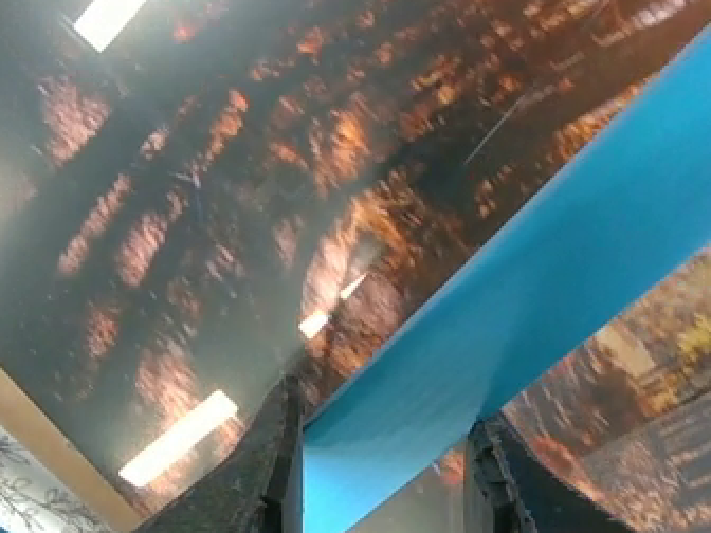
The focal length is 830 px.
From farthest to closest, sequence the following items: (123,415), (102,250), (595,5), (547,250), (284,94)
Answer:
(123,415)
(102,250)
(284,94)
(595,5)
(547,250)

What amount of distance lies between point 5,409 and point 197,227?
8.8cm

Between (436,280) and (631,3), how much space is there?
0.066 m

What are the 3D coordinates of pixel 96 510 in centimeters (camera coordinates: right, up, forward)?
(-7.4, -7.0, 23.8)

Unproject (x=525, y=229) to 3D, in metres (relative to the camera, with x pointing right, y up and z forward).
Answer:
(0.025, 0.005, 0.122)

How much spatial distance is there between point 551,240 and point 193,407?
11.9cm

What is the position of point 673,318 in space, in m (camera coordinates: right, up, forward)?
(0.066, -0.011, 0.167)

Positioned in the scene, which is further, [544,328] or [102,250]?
[102,250]

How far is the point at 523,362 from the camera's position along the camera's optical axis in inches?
5.23

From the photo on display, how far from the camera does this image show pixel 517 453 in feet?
0.372

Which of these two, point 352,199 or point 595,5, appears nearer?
point 595,5

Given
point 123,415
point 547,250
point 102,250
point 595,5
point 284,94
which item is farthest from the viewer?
point 123,415

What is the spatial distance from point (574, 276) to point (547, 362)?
0.017 meters

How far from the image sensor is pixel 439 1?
15.2cm

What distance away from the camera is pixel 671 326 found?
0.551ft

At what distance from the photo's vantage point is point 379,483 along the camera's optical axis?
15.1 cm

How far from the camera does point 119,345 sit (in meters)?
0.207

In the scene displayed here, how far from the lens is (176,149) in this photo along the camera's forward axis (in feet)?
0.588

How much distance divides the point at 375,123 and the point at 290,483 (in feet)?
0.251

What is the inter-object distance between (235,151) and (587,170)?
0.083 m

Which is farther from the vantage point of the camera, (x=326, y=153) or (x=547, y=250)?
(x=326, y=153)

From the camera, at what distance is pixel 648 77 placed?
0.148 m

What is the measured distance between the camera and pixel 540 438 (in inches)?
7.41
